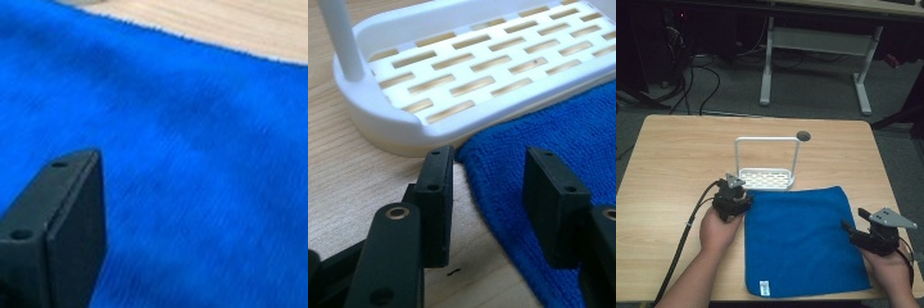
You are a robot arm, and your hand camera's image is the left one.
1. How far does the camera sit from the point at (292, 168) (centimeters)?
I'd estimate 18.2 centimeters.
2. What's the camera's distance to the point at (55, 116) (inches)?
Roughly 8.2 inches from the viewpoint.
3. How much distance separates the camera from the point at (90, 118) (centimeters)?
That's 20.7 centimeters.
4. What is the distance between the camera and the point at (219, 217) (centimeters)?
Roughly 17.1 centimeters from the viewpoint.
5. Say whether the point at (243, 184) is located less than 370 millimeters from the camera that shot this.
yes
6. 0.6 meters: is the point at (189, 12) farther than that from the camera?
no
